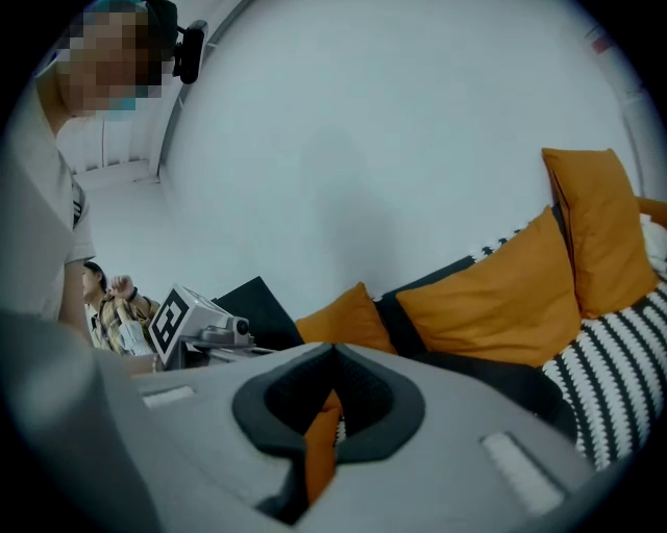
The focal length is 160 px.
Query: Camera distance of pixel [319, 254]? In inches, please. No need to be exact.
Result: 27
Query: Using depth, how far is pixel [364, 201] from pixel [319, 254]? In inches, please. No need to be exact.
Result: 12
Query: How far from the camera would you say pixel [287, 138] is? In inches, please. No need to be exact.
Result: 22
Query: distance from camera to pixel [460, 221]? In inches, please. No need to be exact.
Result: 17
